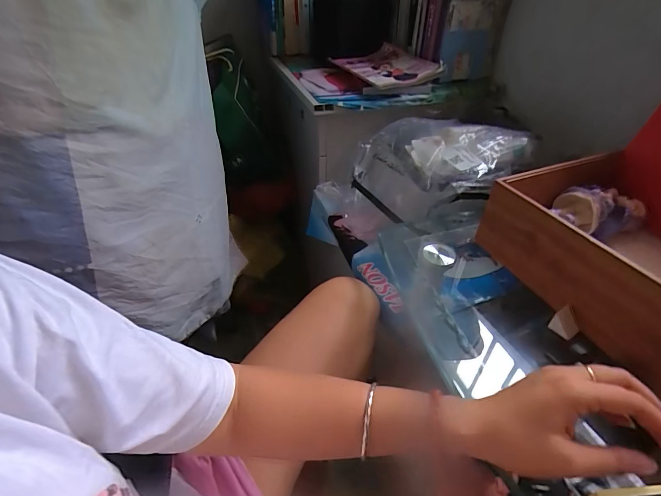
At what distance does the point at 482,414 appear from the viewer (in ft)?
0.897

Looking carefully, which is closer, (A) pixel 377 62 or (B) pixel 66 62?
(B) pixel 66 62

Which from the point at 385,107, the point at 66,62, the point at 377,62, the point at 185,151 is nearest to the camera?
the point at 66,62

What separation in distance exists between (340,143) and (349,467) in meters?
0.745

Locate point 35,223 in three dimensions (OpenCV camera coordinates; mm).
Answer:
(-295, -25, 356)

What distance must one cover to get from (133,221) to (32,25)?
0.211m

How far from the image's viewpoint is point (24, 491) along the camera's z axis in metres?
0.174

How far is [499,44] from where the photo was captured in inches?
31.16

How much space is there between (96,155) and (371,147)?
0.477m

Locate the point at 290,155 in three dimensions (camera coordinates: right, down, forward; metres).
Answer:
(-0.105, -0.246, 0.946)

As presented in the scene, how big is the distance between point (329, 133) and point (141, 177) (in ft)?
1.396

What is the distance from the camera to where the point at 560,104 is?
0.748m

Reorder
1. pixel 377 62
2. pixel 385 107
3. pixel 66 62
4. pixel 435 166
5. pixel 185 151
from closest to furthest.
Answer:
pixel 66 62, pixel 185 151, pixel 435 166, pixel 385 107, pixel 377 62

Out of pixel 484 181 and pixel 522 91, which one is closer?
pixel 484 181

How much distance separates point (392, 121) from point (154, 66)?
44.4 cm

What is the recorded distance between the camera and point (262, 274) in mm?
1117

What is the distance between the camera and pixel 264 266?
1.110 m

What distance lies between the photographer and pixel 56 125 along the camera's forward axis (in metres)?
0.332

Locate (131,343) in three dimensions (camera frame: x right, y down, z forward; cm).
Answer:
(-14.5, 6.9, 26.0)

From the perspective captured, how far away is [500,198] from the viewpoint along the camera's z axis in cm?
43.0

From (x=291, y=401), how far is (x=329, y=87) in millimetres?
665

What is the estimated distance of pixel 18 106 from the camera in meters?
0.304
